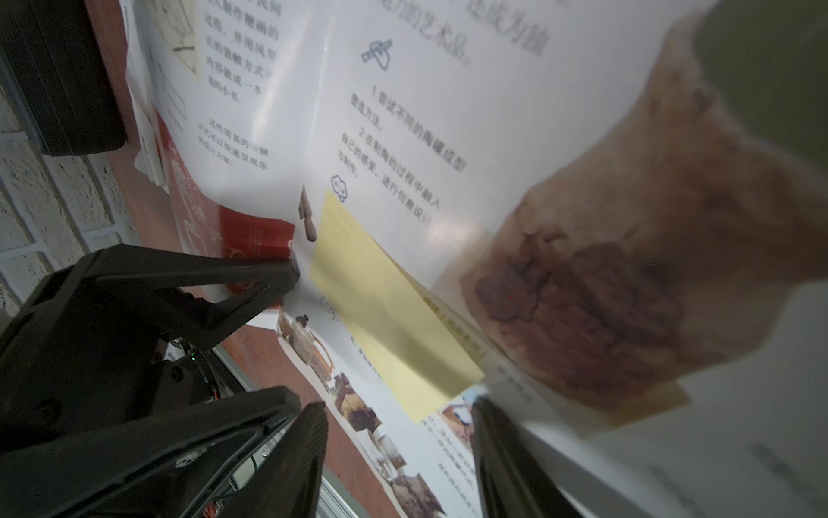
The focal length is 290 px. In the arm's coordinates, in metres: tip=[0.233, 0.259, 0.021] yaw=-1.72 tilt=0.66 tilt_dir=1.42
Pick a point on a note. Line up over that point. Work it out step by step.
Note: at (403, 322)
Spot straight below the gripper: (433, 385)
Offset right in the picture ≈ -0.013 m
Offset up in the picture ≈ 0.021 m
Picture right, in the arm's axes = (cos(yaw), sin(yaw)) = (cos(-1.72), sin(-1.72)) = (-0.149, -0.989)
Picture up, in the arm's axes = (-sin(yaw), cos(yaw)) = (0.989, -0.149)
Move = offset right × picture right + offset up × picture up = -0.013 × (-0.149, -0.989) + 0.021 × (0.989, -0.149) = (0.023, 0.010) m
Target = tip + move = (0.233, 0.259) + (0.023, 0.010) = (0.256, 0.269) m
Distance to move = √(0.023² + 0.010²) = 0.025 m
Lined up before moving (within 0.02 m)? 0.025 ≥ 0.02, so no
